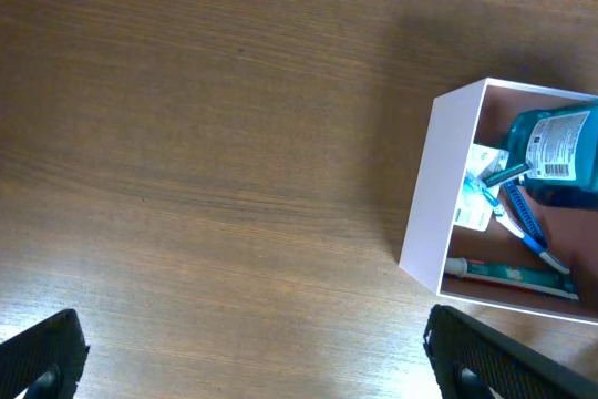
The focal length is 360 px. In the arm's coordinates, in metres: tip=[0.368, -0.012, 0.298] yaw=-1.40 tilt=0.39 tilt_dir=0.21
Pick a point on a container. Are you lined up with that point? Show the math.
Container: at (436, 188)
Where the gripper would land: (264, 213)
Offset right in the image ≈ 0.167 m
Offset up in the image ≈ 0.030 m
Image right, in the arm's axes = (cos(yaw), sin(yaw)) = (cos(-1.40), sin(-1.40)) = (0.170, -0.985)
Image up, in the arm's axes = (-sin(yaw), cos(yaw)) = (0.985, 0.170)
Move = offset right × image right + offset up × image up = 0.167 × (0.170, -0.985) + 0.030 × (0.985, 0.170) = (0.058, -0.159) m
Target = tip + move = (0.368, -0.012) + (0.058, -0.159) = (0.426, -0.171) m
Length of the move = √(0.058² + (-0.159)²) = 0.169 m
Lined up (within 0.02 m)? 0.169 ≥ 0.02, so no
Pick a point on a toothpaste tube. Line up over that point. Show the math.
Toothpaste tube: at (513, 273)
Where the gripper would land: (264, 213)
Offset right in the image ≈ 0.273 m
Offset up in the image ≈ -0.063 m
Image right, in the arm's axes = (cos(yaw), sin(yaw)) = (cos(-1.40), sin(-1.40)) = (0.170, -0.985)
Image up, in the arm's axes = (-sin(yaw), cos(yaw)) = (0.985, 0.170)
Move = offset right × image right + offset up × image up = 0.273 × (0.170, -0.985) + (-0.063) × (0.985, 0.170) = (-0.016, -0.280) m
Target = tip + move = (0.368, -0.012) + (-0.016, -0.280) = (0.352, -0.292) m
Length of the move = √((-0.016)² + (-0.280)²) = 0.280 m
Lined up to begin with (within 0.02 m)? 0.280 ≥ 0.02, so no
